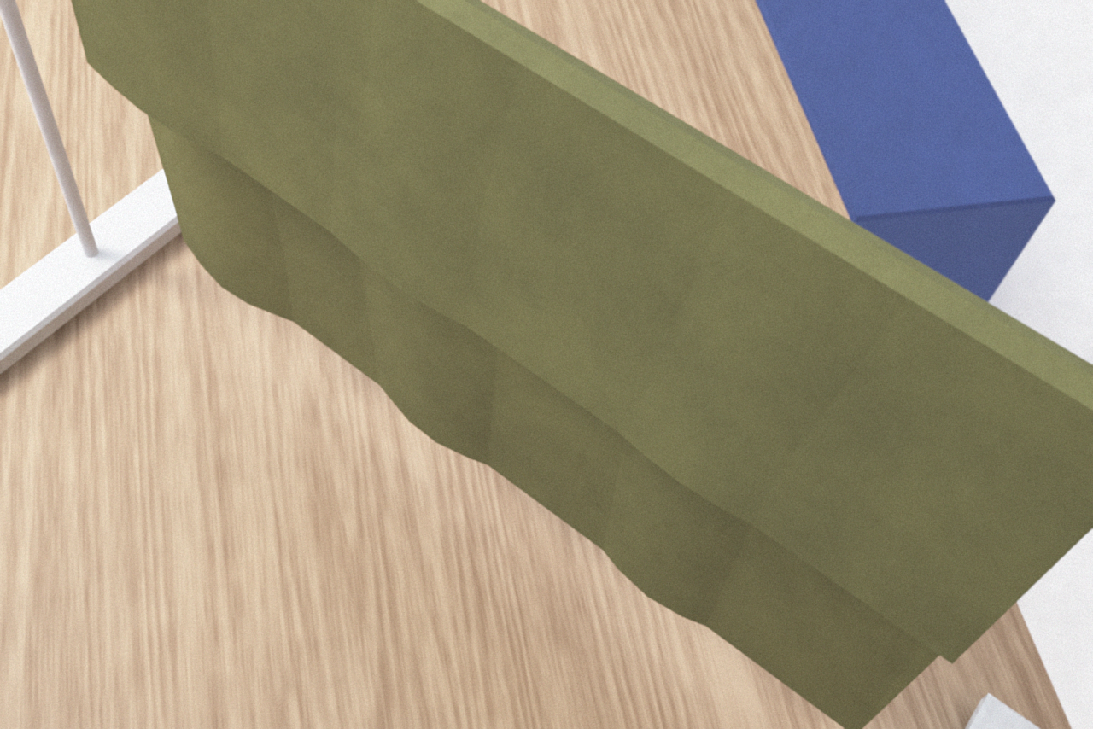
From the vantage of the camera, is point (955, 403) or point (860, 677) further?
point (860, 677)

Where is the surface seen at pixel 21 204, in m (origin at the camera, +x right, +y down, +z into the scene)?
(-0.258, -0.079, 0.604)

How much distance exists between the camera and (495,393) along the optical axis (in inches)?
17.44

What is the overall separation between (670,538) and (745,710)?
11.7 centimetres

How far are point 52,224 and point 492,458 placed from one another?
0.269 meters

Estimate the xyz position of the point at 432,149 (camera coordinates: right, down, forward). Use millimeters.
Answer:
(-31, -58, 331)

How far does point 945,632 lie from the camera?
0.329m

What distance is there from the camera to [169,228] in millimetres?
592

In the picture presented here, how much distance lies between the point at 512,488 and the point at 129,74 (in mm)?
238

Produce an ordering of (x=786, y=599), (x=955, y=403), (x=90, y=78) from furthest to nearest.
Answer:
(x=90, y=78), (x=786, y=599), (x=955, y=403)

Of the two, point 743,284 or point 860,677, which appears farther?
point 860,677

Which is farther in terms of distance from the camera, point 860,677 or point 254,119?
point 860,677

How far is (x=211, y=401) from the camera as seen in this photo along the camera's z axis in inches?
21.80

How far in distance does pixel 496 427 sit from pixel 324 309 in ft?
0.289

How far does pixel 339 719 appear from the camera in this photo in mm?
481

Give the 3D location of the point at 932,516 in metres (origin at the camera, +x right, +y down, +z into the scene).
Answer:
(0.095, 0.037, 0.302)

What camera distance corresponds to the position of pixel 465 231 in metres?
0.347

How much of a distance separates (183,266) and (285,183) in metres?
0.218

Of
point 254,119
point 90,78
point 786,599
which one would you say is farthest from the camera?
point 90,78

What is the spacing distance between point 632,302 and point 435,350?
13.4cm

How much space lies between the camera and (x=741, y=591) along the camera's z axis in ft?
1.393

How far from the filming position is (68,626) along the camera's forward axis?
0.491 m

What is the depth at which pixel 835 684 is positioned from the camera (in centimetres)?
42.6
